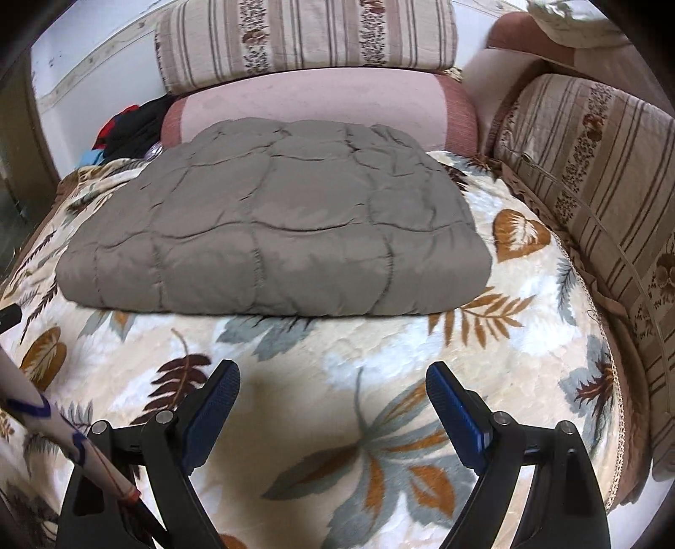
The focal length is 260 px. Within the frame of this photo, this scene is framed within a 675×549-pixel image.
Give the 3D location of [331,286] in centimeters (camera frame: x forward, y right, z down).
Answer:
(18.9, -0.2, -0.4)

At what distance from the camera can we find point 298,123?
0.328m

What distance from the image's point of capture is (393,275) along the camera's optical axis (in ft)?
0.607

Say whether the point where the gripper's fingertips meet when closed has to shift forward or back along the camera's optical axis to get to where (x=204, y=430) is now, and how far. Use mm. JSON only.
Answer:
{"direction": "back", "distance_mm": 55}

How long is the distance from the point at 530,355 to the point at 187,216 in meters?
0.339

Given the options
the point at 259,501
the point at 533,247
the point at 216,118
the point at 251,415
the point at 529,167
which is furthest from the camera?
the point at 216,118

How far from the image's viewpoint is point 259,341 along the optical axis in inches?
8.98

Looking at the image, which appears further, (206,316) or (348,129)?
(348,129)

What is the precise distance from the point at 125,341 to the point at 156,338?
4.8 cm

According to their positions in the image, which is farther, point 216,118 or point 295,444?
point 216,118

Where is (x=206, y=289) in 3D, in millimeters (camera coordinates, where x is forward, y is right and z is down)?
(192, -103, -1)

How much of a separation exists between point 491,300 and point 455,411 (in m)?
0.210

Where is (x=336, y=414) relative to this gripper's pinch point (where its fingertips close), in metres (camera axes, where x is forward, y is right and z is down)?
(0.053, 0.001, 0.058)

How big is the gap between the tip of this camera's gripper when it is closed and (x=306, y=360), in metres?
0.093

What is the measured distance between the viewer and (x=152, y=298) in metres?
0.204

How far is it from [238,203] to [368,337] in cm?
16.1

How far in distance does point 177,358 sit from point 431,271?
0.238 meters

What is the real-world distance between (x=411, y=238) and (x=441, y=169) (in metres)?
0.148

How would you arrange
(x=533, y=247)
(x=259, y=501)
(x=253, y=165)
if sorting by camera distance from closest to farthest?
(x=259, y=501) < (x=253, y=165) < (x=533, y=247)

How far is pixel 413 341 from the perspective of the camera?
0.727 ft

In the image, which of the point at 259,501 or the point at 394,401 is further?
the point at 394,401

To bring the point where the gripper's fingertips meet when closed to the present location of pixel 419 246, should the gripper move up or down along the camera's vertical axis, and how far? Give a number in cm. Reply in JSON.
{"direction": "up", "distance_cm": 7.1}

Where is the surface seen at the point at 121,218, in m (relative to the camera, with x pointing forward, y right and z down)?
(0.197, -0.224, -0.076)

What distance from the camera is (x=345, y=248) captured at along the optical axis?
186 millimetres

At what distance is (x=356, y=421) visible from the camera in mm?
178

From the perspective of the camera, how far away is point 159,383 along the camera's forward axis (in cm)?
19.1

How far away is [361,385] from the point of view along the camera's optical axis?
199 millimetres
